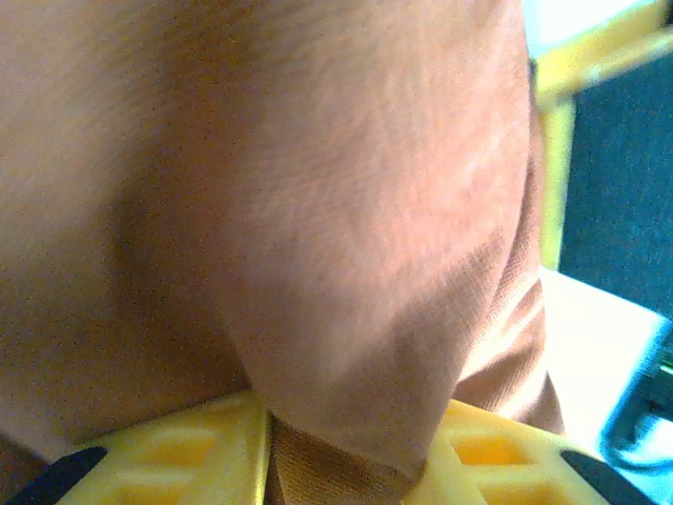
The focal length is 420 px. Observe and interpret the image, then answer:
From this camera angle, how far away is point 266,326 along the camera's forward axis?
0.069 meters

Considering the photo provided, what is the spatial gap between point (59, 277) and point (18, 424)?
27 millimetres

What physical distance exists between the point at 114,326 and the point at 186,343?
1.2cm

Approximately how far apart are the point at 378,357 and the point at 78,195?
0.054 meters

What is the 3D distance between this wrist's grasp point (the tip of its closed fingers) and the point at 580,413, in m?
0.321

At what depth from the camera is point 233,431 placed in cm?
7.0

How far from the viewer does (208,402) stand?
0.078 meters

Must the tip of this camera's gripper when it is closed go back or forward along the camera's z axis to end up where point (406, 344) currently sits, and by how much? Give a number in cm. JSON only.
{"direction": "back", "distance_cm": 2.4}

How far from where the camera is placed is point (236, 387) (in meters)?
0.078

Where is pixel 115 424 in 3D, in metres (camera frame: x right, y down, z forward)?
(-0.038, 0.030, 0.073)

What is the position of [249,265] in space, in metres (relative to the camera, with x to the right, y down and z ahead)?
(-0.013, 0.002, 0.066)

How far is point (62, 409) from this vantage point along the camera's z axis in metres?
0.071

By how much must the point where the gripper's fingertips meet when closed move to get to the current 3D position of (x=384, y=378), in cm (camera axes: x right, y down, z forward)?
(0.8, -1.4, -2.4)

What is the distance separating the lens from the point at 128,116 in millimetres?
62

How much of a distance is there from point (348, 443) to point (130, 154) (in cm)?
5.8

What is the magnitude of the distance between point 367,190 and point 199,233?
0.027m

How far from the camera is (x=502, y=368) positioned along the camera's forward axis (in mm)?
100

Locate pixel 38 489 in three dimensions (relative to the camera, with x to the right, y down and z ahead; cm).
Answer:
(-3.9, 3.1, 5.4)

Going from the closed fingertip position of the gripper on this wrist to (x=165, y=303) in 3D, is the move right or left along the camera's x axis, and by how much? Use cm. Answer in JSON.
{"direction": "left", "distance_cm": 2.9}

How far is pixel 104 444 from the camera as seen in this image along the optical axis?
65 millimetres

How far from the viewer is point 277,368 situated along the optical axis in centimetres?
7.0
